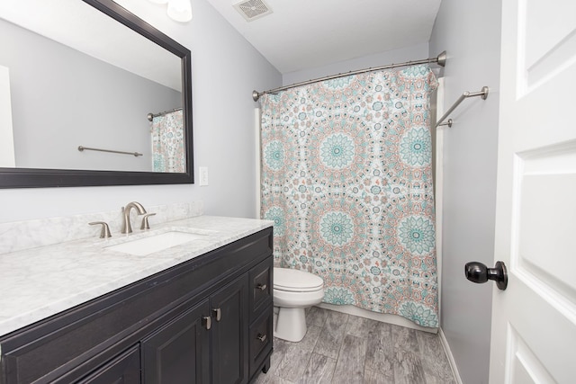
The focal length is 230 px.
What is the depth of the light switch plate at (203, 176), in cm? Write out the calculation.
Edge pixels: (203, 166), (203, 186)
Actual size ≈ 13.4 cm
Size in the image = 186 - 166 = 20 px
Depth = focal length * actual size / size in the image = 230 * 13.4 / 20 = 154.1 cm
